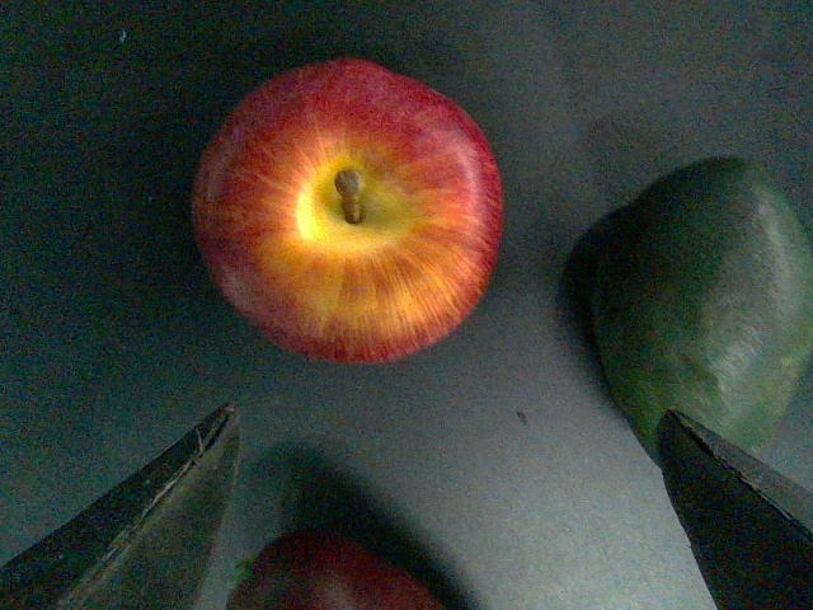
To bring the fingertips to the green fruit at pixel (705, 299), the gripper must move 6.9 centimetres to the right, 0.7 centimetres up and 3.9 centimetres forward.
To bring the fingertips to the apple, the gripper must move 2.3 centimetres to the left, 2.9 centimetres up and 4.3 centimetres forward.
To bring the fingertips to the dark red fruit at pixel (324, 573), the gripper must move 3.3 centimetres to the left, 7.4 centimetres down and 1.5 centimetres forward.
